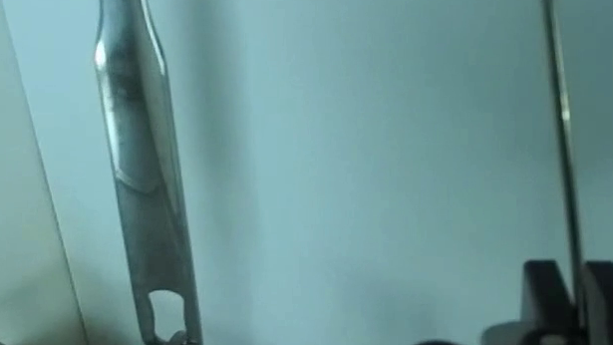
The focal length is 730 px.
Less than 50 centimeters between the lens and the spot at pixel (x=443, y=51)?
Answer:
yep
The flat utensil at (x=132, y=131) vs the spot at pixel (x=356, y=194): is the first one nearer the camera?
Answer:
yep
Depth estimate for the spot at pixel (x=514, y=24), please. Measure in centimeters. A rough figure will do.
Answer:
The spot at pixel (x=514, y=24) sits about 20 centimeters away.
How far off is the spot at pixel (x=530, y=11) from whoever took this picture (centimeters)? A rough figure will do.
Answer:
The camera is 20 centimeters from the spot at pixel (x=530, y=11).
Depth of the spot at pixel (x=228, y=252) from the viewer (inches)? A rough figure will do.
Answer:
The spot at pixel (x=228, y=252) sits about 13 inches away.
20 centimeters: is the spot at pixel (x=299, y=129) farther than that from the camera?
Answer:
yep
